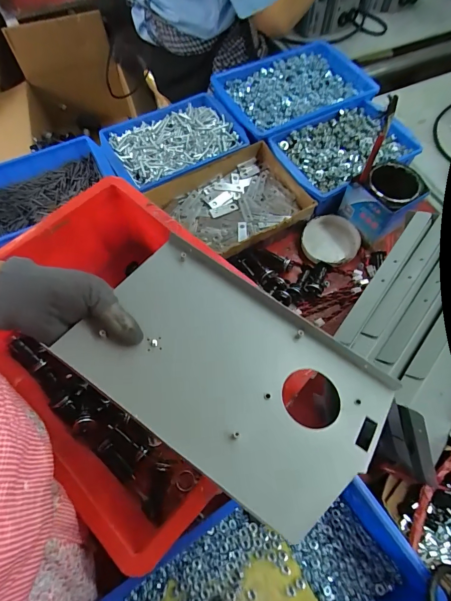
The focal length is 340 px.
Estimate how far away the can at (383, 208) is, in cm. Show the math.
Edges: (353, 225), (411, 169)
Real span: about 14.1 cm
Apparent span = sqrt((411 - 353)^2 + (225 - 169)^2) = 81 px
Distance = focal length * real span / apparent span = 340 * 14.1 / 81 = 59.2 cm
